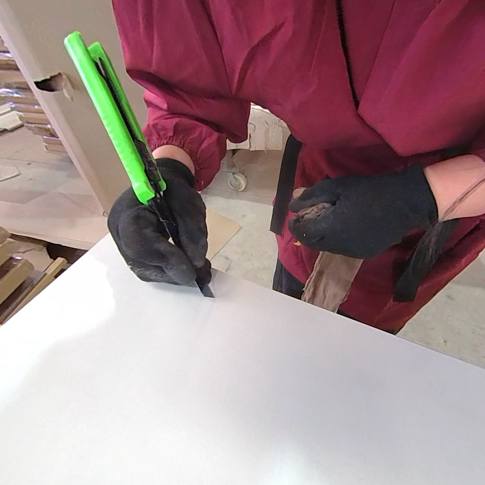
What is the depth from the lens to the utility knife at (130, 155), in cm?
17.2
